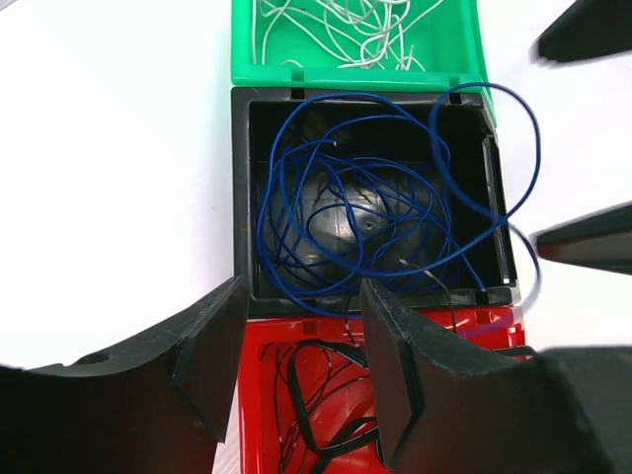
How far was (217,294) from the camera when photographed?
0.400 ft

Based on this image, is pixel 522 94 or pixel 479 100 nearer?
pixel 479 100

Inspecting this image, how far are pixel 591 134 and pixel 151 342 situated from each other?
0.373 meters

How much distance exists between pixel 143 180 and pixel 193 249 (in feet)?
0.195

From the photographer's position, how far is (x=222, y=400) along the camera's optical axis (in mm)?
110

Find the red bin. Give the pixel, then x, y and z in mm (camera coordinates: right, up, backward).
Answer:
(259, 395), at (-28, -71, -179)

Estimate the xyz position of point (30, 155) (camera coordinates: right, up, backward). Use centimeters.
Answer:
(-19.5, 5.9, -25.8)

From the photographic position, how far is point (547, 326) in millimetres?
286

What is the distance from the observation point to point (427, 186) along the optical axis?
274mm

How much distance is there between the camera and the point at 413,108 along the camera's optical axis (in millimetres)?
220

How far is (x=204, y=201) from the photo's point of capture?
268 millimetres

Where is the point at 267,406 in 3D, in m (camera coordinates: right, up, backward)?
(-0.032, -0.100, -0.234)

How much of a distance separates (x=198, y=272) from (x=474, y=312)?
17.3 centimetres

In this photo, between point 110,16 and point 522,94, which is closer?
point 110,16

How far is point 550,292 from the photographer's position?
0.291m

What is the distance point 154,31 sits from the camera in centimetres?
28.5

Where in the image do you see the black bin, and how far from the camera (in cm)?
(240,197), 19.4 cm

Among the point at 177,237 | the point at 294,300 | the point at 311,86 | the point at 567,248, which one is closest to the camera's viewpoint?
the point at 567,248

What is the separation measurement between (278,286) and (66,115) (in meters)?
0.207
